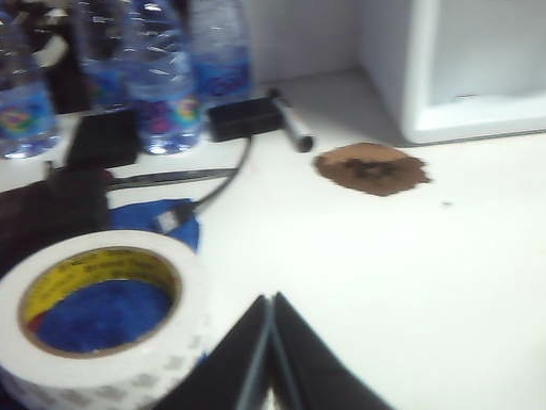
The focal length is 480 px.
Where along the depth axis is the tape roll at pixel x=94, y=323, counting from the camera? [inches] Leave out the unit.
10.4
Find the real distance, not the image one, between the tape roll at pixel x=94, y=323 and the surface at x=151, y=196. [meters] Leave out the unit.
0.170
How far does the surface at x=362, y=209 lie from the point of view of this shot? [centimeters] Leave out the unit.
37.3
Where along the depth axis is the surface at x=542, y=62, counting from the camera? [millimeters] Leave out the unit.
431
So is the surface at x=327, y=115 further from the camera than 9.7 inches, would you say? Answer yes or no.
Yes
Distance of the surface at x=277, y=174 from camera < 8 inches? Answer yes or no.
No
